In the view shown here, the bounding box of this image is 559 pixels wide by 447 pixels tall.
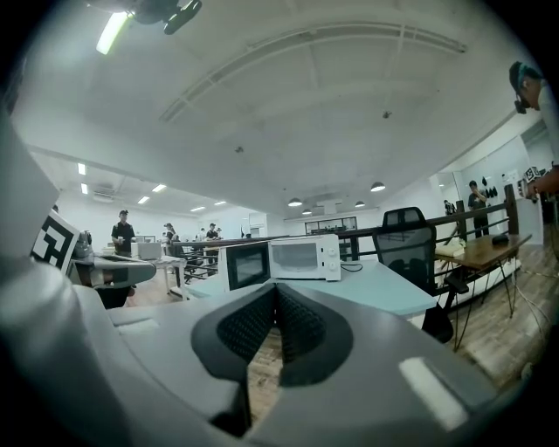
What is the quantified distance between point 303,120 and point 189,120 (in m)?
2.462

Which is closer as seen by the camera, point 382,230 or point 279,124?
point 382,230

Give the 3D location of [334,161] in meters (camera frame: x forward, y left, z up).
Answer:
(3.785, -1.760, 1.855)

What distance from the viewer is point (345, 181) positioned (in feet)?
15.378

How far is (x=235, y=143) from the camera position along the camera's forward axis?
2968mm

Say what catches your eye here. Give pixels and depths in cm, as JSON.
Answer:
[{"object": "microwave", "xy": [304, 257], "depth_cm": 83.8}]

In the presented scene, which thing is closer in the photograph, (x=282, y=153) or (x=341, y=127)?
(x=341, y=127)

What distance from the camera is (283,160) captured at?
3.780 metres

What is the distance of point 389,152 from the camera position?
3040 mm

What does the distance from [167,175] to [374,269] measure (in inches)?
159.58

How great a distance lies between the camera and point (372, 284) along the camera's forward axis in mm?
567

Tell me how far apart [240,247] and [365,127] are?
12.546ft

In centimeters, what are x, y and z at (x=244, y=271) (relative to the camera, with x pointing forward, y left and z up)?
(66.6, 17.5, -27.1)

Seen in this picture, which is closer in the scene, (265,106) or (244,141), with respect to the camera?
(265,106)

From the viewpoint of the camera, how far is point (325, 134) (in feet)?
9.393

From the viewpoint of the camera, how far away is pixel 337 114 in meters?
2.330

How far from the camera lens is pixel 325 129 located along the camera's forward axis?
2.747 metres

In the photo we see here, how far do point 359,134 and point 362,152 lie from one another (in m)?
0.698
